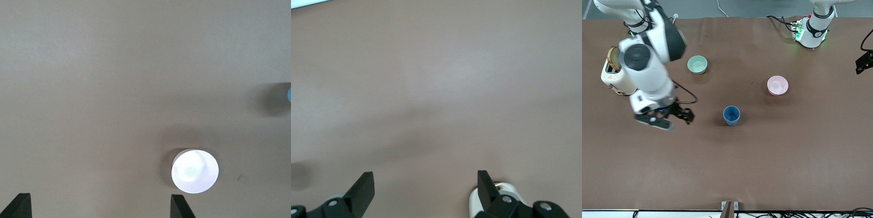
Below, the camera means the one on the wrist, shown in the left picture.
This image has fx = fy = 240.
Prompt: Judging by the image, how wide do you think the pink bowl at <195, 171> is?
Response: About 12.2 cm across.

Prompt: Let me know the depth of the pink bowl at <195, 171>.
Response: 64.9 cm from the camera.

